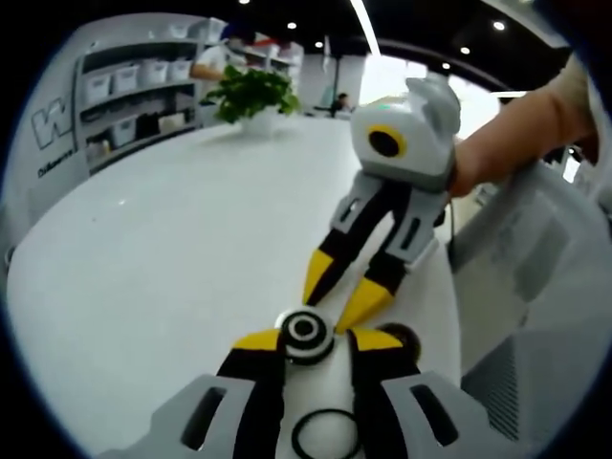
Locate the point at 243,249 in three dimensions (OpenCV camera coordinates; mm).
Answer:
(-76, 16, 213)

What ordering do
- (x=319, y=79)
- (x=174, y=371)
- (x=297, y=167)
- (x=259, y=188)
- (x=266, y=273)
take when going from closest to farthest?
(x=174, y=371) < (x=266, y=273) < (x=259, y=188) < (x=297, y=167) < (x=319, y=79)

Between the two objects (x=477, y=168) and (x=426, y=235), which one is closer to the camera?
(x=426, y=235)

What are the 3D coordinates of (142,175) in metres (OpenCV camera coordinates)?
(-0.465, -0.162, 0.391)

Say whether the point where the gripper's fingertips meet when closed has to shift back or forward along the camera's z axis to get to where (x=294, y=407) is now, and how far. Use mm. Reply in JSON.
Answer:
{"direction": "back", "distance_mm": 19}

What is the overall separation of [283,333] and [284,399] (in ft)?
0.16

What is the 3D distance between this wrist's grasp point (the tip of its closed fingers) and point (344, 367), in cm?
4.2

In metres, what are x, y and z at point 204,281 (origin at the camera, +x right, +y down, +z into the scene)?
(-0.105, 0.045, 0.171)

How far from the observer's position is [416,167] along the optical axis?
0.12m

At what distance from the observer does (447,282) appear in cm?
19.4

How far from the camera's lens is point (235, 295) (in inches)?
6.51

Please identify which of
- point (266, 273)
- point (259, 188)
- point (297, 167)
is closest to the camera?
point (266, 273)

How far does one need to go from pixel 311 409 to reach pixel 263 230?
7.75 inches

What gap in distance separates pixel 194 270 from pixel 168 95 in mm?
2789

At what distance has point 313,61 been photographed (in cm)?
362.4

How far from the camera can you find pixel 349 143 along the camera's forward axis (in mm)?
713

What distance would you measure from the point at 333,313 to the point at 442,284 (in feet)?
0.43

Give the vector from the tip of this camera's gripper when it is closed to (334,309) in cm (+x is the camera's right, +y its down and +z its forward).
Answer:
(1.4, 0.5, 4.8)

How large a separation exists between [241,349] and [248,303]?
3.22 inches

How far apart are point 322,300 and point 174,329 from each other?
13.3 centimetres

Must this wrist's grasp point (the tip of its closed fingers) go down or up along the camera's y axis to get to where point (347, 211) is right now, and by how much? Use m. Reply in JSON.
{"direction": "up", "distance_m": 0.078}

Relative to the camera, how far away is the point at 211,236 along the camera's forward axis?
22.4cm

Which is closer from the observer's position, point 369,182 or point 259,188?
point 369,182

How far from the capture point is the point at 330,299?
0.17 metres

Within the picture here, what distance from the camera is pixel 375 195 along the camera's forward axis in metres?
0.16

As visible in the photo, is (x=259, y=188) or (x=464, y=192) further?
(x=259, y=188)

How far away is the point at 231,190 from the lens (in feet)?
1.06
